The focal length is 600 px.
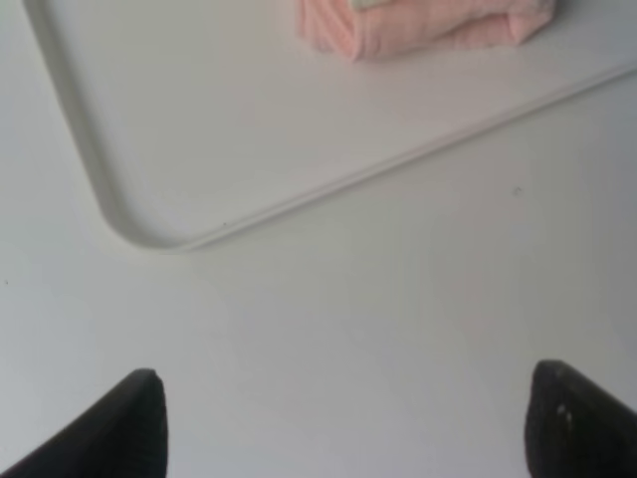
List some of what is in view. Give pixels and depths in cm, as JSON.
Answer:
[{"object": "pink towel", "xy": [418, 25], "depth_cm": 30.7}]

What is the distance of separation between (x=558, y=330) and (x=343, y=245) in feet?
0.375

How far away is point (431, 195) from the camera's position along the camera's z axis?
31.3 cm

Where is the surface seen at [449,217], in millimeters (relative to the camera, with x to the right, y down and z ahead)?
(68, -10, 311)

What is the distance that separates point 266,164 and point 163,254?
0.069 metres

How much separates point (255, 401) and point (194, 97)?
0.159m

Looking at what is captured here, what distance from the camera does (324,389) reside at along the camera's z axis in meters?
0.292

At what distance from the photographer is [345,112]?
32.0 centimetres

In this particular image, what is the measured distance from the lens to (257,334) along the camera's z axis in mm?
297

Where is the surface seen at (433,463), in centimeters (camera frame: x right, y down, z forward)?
(5.5, 10.7, 28.8)

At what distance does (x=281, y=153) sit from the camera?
315mm

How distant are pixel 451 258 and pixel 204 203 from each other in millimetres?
129

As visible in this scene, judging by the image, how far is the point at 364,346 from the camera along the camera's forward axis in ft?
0.975

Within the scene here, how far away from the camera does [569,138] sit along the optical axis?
321mm

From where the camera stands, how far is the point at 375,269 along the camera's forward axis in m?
0.305
